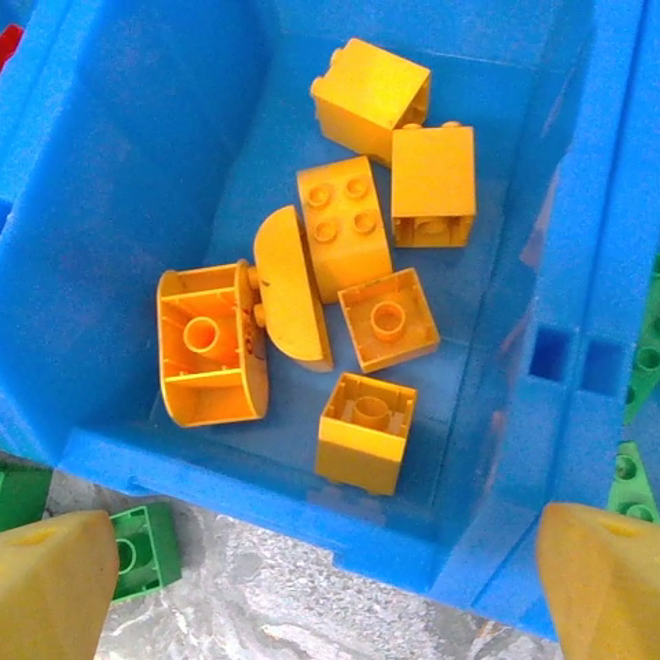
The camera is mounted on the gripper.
Would you mind estimating how wide the yellow brick at pixel (371, 92) is? Report lengths in inches. Leave out the unit.
=> 2
What's the camera depth reading for the yellow brick at pixel (371, 92)? Report lengths in inches. Leave out the unit.
=> 9
What distance is the green lego at pixel (143, 528) from the camera at? Report lengths in inches. Leave out the unit.
=> 8
